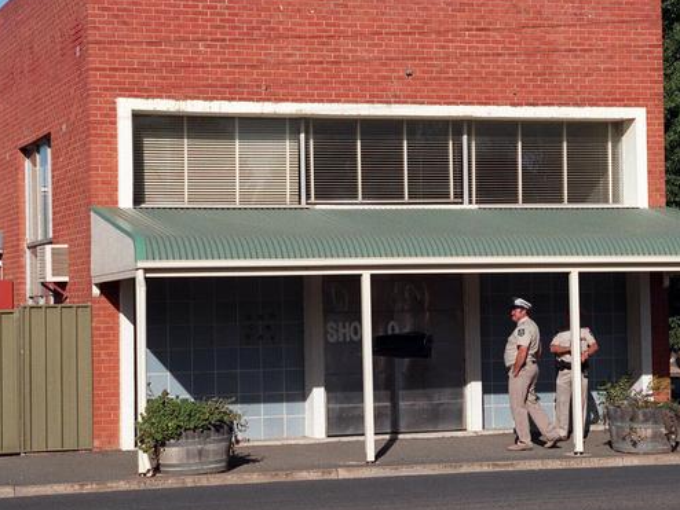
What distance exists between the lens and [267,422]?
19.5m

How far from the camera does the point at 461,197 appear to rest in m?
20.4

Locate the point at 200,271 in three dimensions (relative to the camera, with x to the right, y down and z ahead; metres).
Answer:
(-1.57, 0.19, 16.91)

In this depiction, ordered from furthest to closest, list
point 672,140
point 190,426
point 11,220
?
point 672,140, point 11,220, point 190,426

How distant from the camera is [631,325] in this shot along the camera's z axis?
68.1 ft

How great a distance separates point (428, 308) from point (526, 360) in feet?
7.38

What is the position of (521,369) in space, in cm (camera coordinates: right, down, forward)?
(221, 139, 1822)

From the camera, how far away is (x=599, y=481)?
1495 cm

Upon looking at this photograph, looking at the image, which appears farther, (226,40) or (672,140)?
(672,140)

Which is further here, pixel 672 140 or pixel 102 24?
pixel 672 140

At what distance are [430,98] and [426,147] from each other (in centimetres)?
70

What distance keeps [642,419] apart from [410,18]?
6.20 meters

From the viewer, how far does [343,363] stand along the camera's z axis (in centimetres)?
1972

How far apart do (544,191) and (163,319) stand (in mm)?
5627

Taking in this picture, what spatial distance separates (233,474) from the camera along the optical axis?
16293 mm

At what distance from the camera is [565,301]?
67.5 ft

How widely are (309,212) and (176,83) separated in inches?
93.9

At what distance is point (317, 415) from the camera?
768 inches

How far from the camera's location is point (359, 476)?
1635 centimetres

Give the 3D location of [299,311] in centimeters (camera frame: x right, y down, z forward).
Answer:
(-53, 74, 1969)

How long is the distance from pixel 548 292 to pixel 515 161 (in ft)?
6.12

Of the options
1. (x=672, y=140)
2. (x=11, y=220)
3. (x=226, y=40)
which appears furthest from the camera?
(x=672, y=140)
